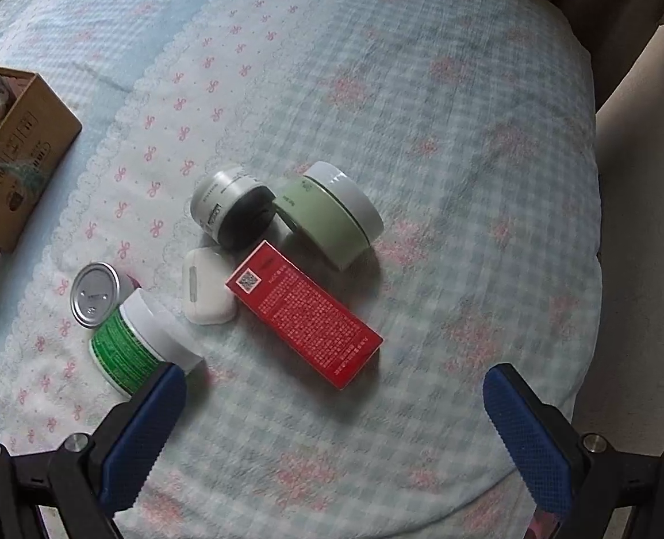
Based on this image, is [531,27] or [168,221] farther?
[531,27]

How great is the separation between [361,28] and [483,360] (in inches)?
14.22

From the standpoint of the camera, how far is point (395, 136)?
29.2cm

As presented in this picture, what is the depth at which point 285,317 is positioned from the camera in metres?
0.22

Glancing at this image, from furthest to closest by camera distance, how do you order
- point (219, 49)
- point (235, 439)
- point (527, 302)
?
point (219, 49), point (527, 302), point (235, 439)

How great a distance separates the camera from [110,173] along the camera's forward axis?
0.949ft

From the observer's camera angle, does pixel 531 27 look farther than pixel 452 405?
Yes

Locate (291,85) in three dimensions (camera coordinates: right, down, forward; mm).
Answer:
(-40, -179, 309)

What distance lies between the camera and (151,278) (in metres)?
0.27

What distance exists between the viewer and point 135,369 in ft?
0.63

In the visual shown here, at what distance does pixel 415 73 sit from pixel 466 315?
244mm

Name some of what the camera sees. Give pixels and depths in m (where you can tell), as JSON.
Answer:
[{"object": "cardboard box", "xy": [16, 162]}, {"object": "pale green jar", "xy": [332, 214], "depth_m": 0.212}, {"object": "white earbud case", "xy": [206, 286], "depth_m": 0.247}, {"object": "green-label jar", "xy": [137, 340], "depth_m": 0.193}, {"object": "red box", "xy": [309, 314], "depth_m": 0.219}, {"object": "white-and-black jar", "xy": [231, 211], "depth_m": 0.227}]

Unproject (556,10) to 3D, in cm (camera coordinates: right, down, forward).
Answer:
(39.2, -45.3, 39.2)

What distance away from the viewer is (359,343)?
0.21 metres

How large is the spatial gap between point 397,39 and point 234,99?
0.19m

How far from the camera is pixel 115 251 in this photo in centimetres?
27.0

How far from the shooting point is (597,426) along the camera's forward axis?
12.29 inches

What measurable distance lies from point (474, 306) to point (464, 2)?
41.0cm
